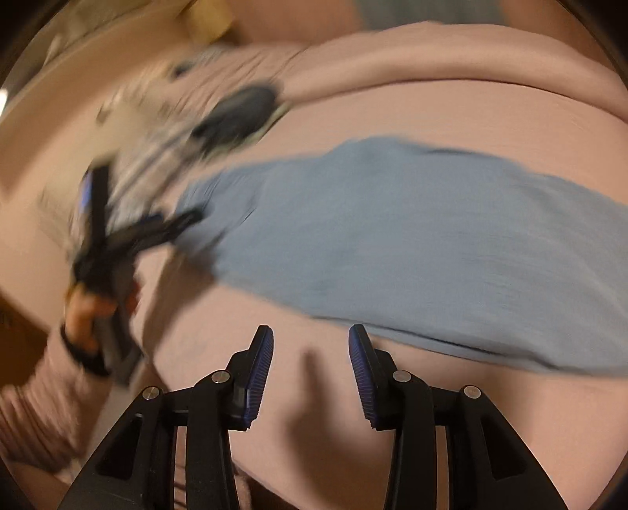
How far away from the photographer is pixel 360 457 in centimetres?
10.3

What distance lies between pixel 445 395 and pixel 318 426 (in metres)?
0.086

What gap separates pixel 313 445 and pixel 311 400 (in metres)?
0.030

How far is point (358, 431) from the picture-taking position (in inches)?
4.48

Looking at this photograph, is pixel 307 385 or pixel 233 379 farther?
pixel 307 385

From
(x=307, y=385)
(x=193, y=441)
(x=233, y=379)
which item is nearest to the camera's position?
(x=193, y=441)

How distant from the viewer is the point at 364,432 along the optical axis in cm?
11.3

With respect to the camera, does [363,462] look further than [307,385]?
No

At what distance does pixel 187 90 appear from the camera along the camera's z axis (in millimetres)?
678

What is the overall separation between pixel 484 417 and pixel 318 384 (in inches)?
4.16

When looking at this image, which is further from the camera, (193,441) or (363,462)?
(363,462)

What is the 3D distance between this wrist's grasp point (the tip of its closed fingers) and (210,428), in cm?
8.2

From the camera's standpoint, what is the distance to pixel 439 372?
113mm

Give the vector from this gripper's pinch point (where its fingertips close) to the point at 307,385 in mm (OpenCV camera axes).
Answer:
(-5, 37, 14)

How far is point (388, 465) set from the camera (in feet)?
0.307

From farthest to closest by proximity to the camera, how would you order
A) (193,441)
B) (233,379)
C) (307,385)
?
(307,385) > (233,379) > (193,441)

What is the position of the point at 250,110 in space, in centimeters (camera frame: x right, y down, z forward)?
(-13.9, -35.3, 43.7)

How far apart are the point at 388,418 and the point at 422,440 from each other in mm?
17

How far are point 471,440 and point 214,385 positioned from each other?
85 millimetres

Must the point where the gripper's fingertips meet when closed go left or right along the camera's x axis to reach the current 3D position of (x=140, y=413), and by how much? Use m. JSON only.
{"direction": "left", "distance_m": 0.059}

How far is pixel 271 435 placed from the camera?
0.130 m

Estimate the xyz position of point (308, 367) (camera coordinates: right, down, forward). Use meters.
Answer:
(-0.003, 0.064, 0.151)

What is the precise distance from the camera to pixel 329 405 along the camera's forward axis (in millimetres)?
130

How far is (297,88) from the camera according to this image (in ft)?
1.540

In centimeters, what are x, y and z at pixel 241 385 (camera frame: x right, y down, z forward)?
(-2.5, 4.0, 7.5)
